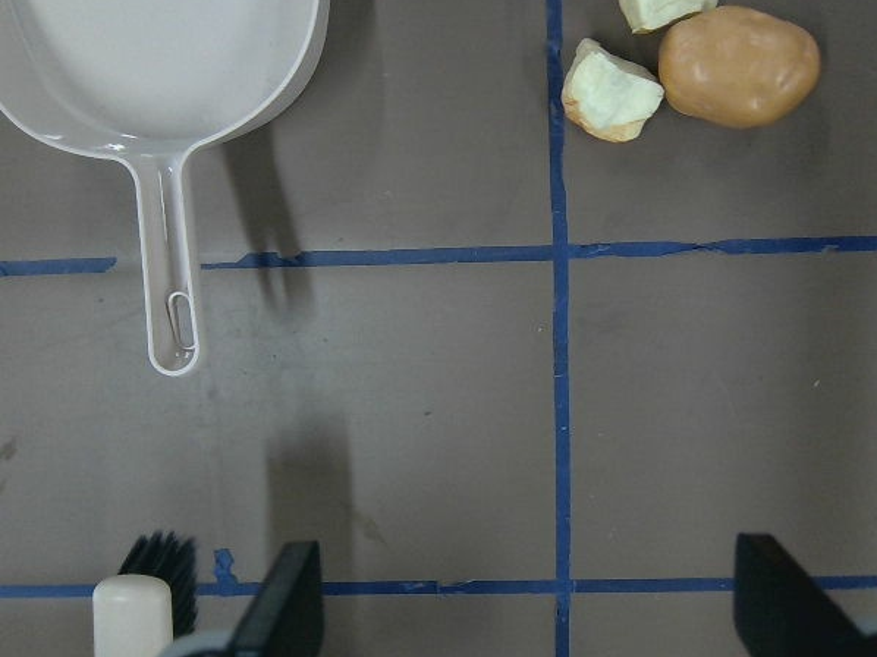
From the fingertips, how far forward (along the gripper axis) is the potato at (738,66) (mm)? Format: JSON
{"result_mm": 258}
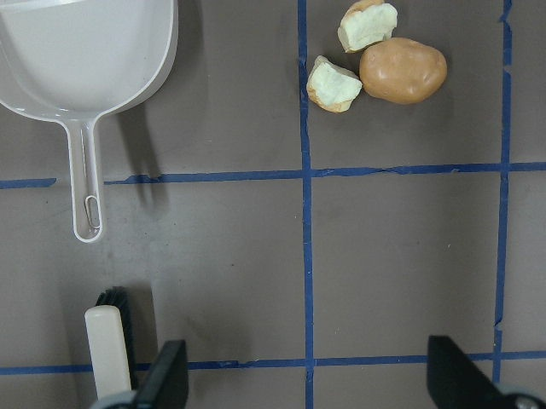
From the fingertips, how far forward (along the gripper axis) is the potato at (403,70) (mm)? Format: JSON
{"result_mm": 284}
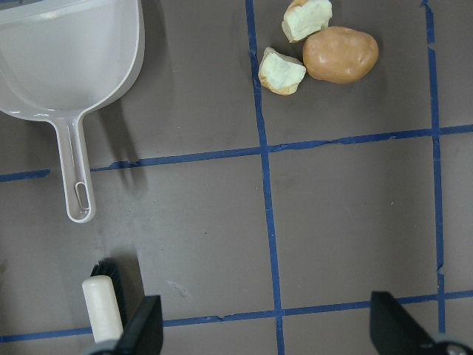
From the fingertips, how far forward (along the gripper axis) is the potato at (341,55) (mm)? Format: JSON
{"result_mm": 285}
